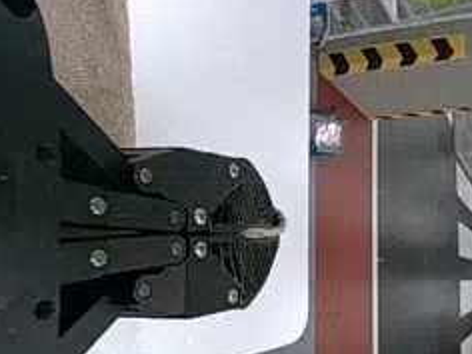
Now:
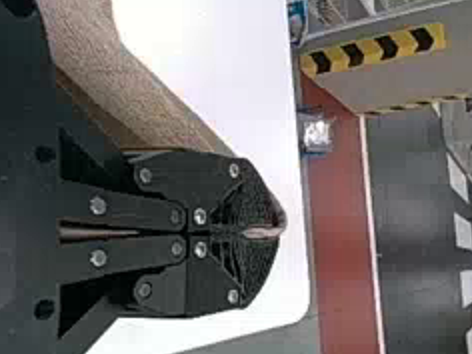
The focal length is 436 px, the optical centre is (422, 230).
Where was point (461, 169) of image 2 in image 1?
[468, 178]
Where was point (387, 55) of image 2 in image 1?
[406, 61]
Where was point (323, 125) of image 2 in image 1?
[335, 126]
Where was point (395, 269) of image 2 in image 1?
[394, 275]
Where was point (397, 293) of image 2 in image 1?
[395, 299]
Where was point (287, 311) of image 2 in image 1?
[284, 330]
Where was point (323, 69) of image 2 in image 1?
[340, 70]
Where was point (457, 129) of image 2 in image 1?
[468, 138]
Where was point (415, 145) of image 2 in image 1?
[425, 151]
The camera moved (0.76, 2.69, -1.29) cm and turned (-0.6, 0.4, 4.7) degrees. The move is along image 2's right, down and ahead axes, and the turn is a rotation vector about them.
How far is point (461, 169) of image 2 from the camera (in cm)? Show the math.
In image 1: (468, 178)
Lens distortion: small
With the camera's turn undone = (468, 178) rotated by (0.6, -0.4, -4.7) degrees = (460, 170)
Parallax in x = 460 − 461 = -1 px, too small to triangulate
Depth ≈ 813.3 cm
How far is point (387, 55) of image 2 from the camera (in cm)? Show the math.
In image 1: (406, 61)
Lens distortion: small
With the camera's turn undone = (406, 61) rotated by (0.6, -0.4, -4.7) degrees = (389, 58)
Parallax in y = 58 − 55 = 3 px, too small to triangulate
Depth ≈ 229.2 cm
